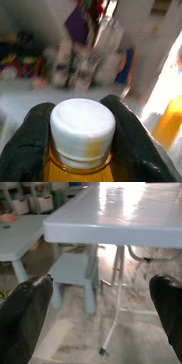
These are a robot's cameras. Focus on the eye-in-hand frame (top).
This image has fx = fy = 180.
<question>Would a ruler show the ribbed white screw cap @ 83,128 as wider than 4.4 cm? (Y/N)</question>
<answer>N.</answer>
<question>Could you estimate how far the ribbed white screw cap @ 83,128 is from the camera (cm)? No need to be exact.</question>
<answer>6</answer>
